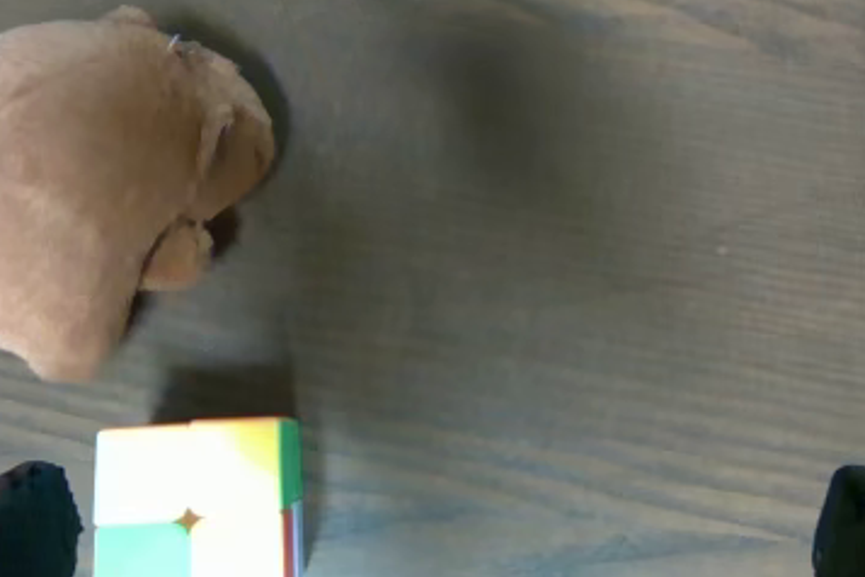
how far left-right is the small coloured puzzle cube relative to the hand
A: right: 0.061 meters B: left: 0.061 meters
B
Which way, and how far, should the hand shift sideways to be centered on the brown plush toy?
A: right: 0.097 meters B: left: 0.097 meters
B
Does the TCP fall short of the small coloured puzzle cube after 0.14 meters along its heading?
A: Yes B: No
B
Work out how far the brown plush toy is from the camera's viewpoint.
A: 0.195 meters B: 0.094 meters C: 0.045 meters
A
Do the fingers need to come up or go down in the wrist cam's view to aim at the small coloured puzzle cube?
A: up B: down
B
